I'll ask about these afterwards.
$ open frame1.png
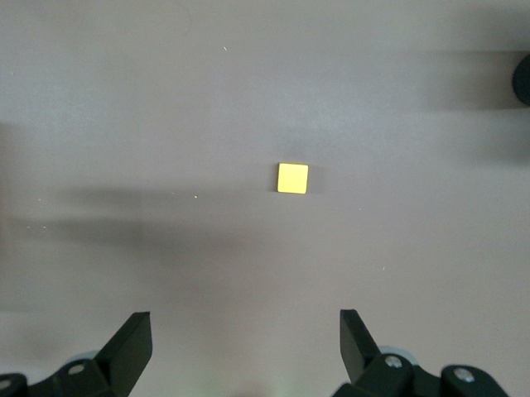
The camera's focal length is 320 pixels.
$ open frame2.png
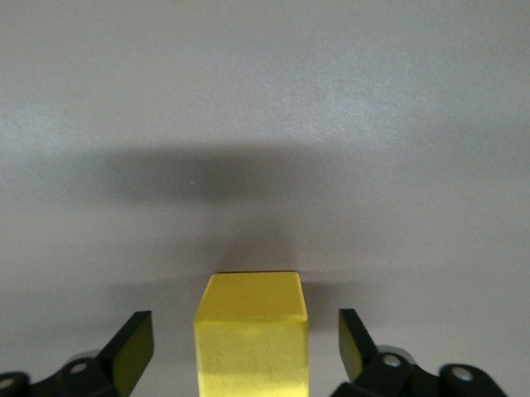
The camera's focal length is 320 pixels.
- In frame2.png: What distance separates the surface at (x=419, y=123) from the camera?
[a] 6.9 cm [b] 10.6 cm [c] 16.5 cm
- [c] 16.5 cm
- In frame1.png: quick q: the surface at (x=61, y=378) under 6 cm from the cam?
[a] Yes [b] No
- [b] No
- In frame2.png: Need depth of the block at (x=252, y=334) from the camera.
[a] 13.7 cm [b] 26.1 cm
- [a] 13.7 cm
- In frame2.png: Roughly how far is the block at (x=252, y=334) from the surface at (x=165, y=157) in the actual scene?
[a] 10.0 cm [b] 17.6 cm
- [a] 10.0 cm
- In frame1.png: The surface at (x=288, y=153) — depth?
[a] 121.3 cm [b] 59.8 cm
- [b] 59.8 cm
